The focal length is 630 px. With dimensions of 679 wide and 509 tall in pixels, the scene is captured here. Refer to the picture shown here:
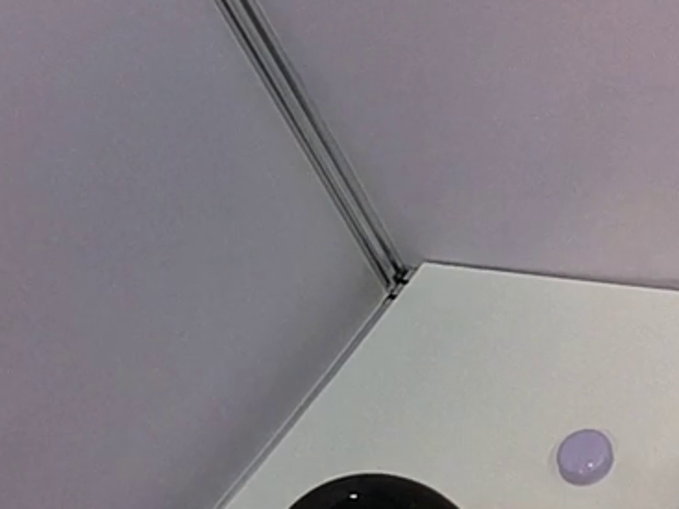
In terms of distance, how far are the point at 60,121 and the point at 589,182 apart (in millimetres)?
531

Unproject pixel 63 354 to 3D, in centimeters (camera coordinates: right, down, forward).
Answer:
(-28.4, 10.6, 60.7)

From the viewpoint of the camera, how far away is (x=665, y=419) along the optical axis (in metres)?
0.495

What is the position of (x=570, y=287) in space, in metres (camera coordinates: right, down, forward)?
(0.261, 0.039, 0.681)

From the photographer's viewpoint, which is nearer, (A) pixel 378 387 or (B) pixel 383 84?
(B) pixel 383 84

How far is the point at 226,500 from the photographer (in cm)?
73.3

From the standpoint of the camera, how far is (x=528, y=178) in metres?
0.631

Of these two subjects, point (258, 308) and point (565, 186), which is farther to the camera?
point (258, 308)

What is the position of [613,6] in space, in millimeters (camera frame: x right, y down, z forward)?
(216, -191, 436)

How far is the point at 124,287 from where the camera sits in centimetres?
65.2

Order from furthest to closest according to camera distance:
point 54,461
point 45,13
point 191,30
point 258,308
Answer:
point 258,308
point 191,30
point 54,461
point 45,13

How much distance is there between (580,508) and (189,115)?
56.6 cm

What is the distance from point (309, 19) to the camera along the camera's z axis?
660 mm

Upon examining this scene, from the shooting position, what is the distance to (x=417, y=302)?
2.624 feet

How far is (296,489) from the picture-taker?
2.135 ft

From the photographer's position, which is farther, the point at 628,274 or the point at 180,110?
the point at 180,110

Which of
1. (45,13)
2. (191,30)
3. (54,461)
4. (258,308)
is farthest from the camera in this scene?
(258,308)

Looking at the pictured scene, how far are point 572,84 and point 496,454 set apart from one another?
0.345 meters

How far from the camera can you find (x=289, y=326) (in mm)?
810

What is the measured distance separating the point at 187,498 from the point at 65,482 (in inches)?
6.34

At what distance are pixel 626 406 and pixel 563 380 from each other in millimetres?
77

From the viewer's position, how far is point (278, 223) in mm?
788

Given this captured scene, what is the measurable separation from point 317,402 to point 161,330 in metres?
0.204
